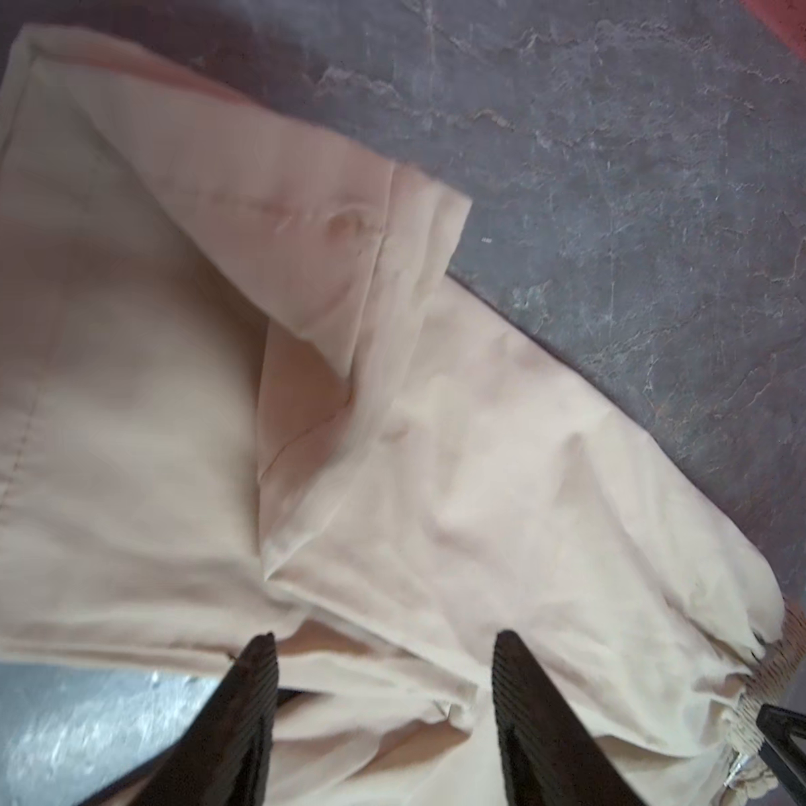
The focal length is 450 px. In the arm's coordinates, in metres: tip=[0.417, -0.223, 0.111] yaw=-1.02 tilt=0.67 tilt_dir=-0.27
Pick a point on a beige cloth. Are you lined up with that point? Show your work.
Beige cloth: at (230, 432)
Where the gripper would land if lowered vertically: (271, 547)
Offset right in the image: about -0.010 m
Offset up in the image: about 0.038 m
Image right, in the arm's axes = (cos(yaw), sin(yaw)) = (cos(-1.02), sin(-1.02)) = (0.523, -0.852)
Image up, in the arm's axes = (-sin(yaw), cos(yaw)) = (0.852, 0.523)
Move = offset right * image right + offset up * image up = -0.010 * (0.523, -0.852) + 0.038 * (0.852, 0.523) = (0.027, 0.028) m
New position = tip + move = (0.417, -0.223) + (0.027, 0.028) = (0.444, -0.195) m
Length of the move = sqrt(0.027^2 + 0.028^2) = 0.039 m
Lined up (within 0.02 m)? 0.039 >= 0.02, so no
